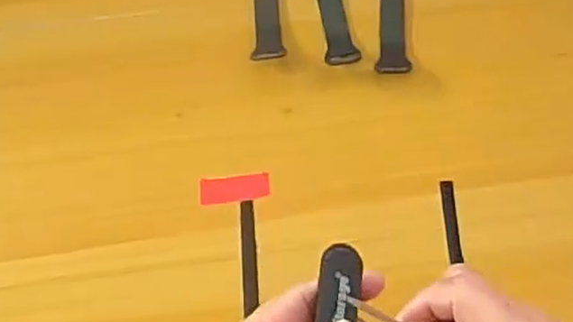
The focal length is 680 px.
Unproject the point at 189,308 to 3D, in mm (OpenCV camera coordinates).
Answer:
(-63, 97, 471)

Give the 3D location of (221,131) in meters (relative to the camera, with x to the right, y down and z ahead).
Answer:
(-0.046, -0.023, 0.500)

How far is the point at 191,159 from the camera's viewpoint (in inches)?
19.54

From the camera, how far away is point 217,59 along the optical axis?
1.707 feet

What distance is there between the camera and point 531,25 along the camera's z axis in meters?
0.503

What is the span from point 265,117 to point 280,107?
1.3 cm

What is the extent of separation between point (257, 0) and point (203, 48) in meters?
0.060

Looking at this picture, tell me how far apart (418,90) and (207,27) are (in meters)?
0.171

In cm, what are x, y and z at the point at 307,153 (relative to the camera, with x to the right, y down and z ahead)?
(1.6, -0.6, 48.7)

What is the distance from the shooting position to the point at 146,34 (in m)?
0.532

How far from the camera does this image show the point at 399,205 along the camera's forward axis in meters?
0.471

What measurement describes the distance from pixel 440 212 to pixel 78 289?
0.820ft

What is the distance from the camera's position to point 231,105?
0.506 m

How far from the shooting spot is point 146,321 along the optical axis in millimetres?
471

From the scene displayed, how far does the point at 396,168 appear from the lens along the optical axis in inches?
18.78

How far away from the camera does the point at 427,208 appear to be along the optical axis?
468mm
